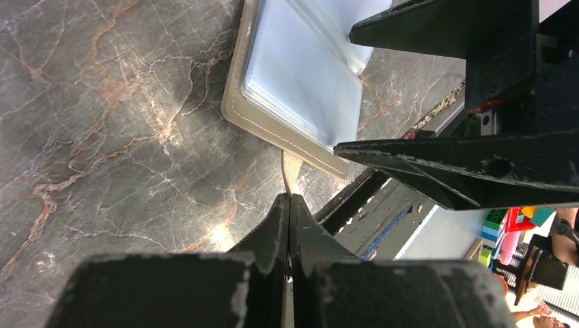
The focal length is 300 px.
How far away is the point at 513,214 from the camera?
692mm

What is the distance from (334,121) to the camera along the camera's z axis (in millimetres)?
178

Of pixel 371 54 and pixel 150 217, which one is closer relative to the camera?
pixel 150 217

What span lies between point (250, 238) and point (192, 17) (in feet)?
0.334

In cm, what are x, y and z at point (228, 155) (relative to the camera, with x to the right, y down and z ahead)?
(-3.6, -0.5, 16.2)

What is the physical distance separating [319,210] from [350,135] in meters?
0.072

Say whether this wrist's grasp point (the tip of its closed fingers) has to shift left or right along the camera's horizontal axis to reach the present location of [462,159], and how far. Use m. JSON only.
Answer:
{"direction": "right", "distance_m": 0.073}

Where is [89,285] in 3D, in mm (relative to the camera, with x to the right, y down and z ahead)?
(-22, 13, 31)

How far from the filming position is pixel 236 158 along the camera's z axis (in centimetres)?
16.6

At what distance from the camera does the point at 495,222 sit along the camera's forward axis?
664 millimetres

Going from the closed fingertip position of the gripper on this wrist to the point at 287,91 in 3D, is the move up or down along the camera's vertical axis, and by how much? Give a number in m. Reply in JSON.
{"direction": "up", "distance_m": 0.055}

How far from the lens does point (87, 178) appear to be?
11.9 centimetres

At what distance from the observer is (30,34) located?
9.7cm

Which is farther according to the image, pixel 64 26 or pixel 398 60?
pixel 398 60

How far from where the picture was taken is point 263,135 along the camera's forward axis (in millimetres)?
139

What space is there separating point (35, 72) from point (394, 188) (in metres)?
0.294

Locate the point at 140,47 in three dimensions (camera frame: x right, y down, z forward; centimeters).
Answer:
(-6.3, -4.8, 12.0)

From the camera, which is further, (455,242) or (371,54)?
(455,242)

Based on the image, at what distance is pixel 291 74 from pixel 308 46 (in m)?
0.023

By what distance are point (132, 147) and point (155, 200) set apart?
28mm

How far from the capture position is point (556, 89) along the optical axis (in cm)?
12.3

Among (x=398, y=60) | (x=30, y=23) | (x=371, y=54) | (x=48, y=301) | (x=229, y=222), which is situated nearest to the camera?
(x=30, y=23)

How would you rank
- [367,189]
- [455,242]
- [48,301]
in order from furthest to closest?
[455,242]
[367,189]
[48,301]

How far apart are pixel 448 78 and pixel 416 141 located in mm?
252

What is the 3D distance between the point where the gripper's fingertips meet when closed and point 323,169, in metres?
0.035

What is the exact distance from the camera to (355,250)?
0.946 ft

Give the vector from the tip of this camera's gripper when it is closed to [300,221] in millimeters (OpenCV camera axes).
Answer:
(4, 2, -44)
